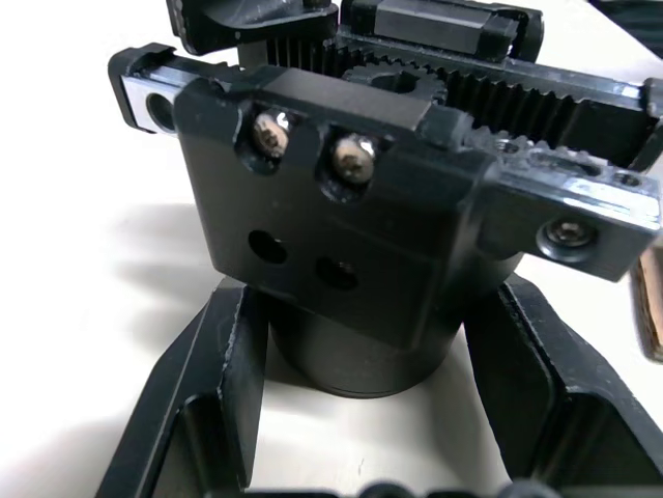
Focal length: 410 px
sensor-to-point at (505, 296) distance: 2.8 inches.
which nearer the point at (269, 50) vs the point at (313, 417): The point at (269, 50).
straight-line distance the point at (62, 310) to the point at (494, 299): 4.1 inches.
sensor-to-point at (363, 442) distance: 3.4 inches.
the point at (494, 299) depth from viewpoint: 2.8 inches.
